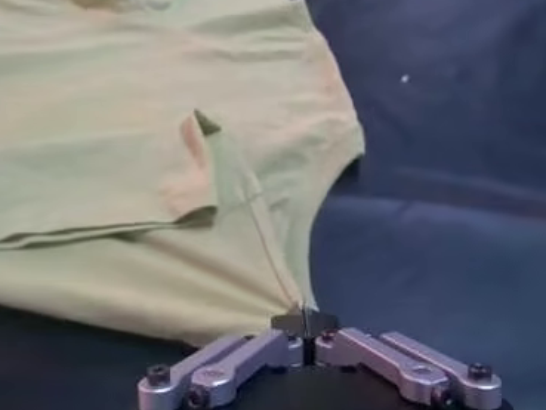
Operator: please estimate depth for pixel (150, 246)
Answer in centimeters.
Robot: The camera is separated from pixel (150, 246) by 26.5 cm.
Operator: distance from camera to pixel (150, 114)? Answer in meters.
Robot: Measured from the camera, pixel (150, 114) is 0.343 m away.
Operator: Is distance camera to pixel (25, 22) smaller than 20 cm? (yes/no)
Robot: No.
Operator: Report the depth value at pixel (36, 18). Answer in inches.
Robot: The distance between the lens and pixel (36, 18) is 16.8 in.
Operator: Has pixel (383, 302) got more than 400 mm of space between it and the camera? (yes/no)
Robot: No.
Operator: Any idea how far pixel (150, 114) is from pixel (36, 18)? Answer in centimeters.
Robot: The segment joining pixel (150, 114) and pixel (36, 18) has a length of 17.8 cm.
